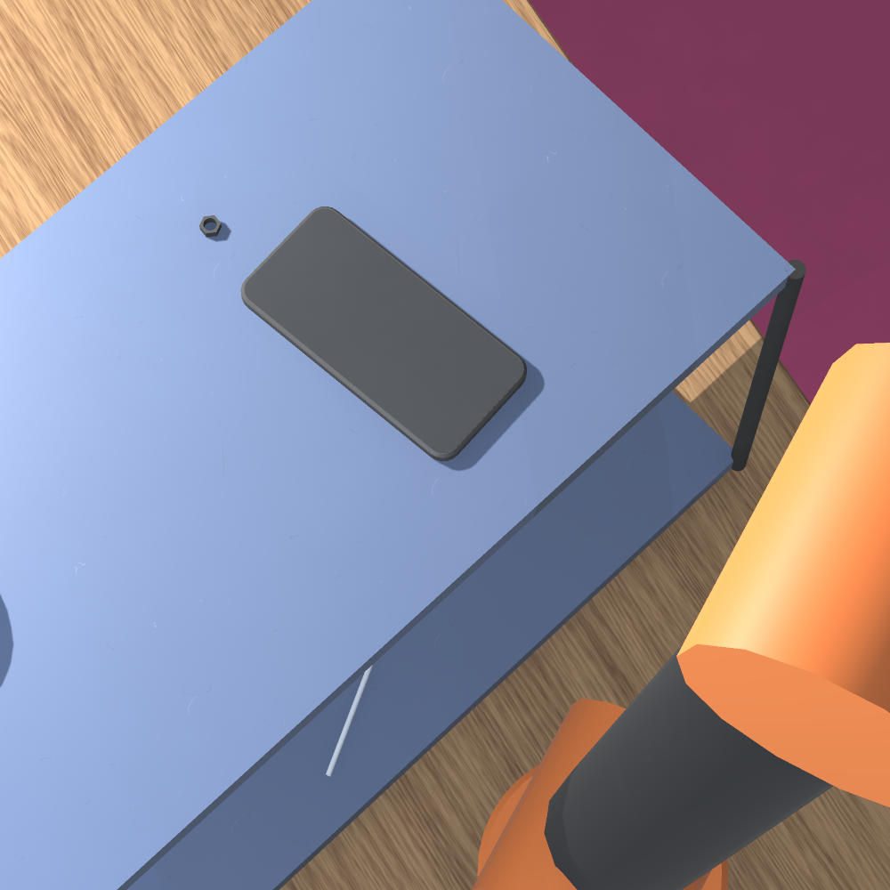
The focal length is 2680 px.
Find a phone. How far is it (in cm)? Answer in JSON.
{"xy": [384, 333], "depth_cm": 134.6}
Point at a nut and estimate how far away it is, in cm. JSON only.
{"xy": [210, 220], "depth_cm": 137.3}
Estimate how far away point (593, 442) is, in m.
1.334
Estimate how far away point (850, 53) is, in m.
2.526
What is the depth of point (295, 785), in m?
1.558
